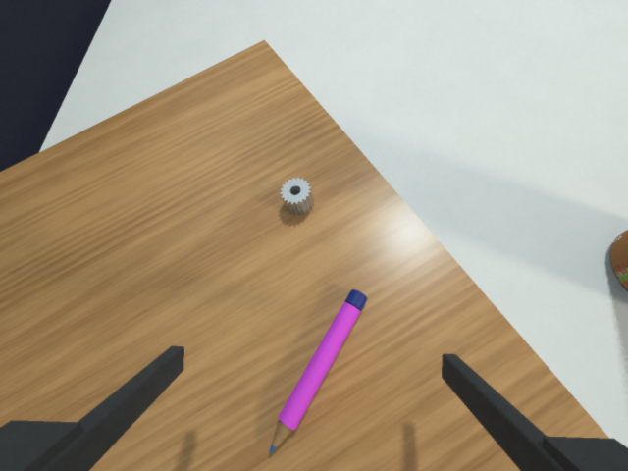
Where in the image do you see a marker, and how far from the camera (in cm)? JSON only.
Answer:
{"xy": [318, 367], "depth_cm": 16.0}

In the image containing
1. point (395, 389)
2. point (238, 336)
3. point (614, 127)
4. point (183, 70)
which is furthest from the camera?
point (183, 70)

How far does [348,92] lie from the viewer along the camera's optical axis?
25.6 centimetres

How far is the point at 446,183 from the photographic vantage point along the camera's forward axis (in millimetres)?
207

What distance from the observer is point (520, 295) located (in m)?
0.171

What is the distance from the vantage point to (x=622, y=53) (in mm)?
233

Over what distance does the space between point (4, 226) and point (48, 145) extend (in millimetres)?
85

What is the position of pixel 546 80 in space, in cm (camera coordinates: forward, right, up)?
(23.2, 18.0, 12.0)

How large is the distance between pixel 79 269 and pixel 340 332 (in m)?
0.197

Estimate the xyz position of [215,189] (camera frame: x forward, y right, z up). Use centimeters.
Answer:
(23.2, -7.7, 3.6)

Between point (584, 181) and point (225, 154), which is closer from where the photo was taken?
point (584, 181)

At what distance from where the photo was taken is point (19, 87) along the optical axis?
49.6 centimetres

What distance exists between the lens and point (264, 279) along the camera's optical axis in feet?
0.644

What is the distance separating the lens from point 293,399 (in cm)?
15.5

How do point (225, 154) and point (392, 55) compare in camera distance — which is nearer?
point (225, 154)

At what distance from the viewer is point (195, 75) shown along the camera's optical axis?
294mm

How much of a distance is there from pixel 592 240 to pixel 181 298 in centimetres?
25.8

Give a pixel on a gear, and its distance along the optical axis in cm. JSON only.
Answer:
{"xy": [298, 201], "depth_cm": 19.7}

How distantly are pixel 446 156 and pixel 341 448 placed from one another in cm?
19.6
